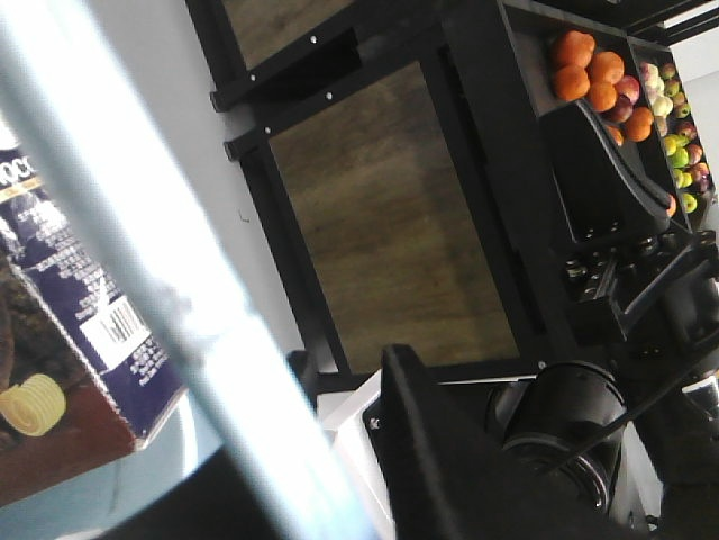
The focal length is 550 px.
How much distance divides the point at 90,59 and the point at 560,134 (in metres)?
0.280

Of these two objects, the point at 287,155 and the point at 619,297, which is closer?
the point at 619,297

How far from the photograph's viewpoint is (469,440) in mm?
76

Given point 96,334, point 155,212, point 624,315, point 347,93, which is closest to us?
point 155,212

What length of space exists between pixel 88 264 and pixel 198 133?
1120 mm

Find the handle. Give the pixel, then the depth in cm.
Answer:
(191, 303), 5.1 cm

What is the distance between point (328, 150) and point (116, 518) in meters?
0.965

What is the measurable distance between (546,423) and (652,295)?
12.4cm

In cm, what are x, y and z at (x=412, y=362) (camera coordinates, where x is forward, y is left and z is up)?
(10.7, -1.3, -2.3)

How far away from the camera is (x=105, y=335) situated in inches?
7.05

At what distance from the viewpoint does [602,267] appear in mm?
281

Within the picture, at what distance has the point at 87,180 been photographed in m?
0.046

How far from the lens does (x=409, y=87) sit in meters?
1.052

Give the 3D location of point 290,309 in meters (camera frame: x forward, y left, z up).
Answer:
(1.380, 0.137, -0.163)

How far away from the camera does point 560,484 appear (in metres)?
0.327

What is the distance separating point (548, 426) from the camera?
1.148 ft

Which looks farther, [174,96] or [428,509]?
[174,96]

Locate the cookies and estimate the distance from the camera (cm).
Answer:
(67, 339), 16.8 cm

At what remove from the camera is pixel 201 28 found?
1.388 meters
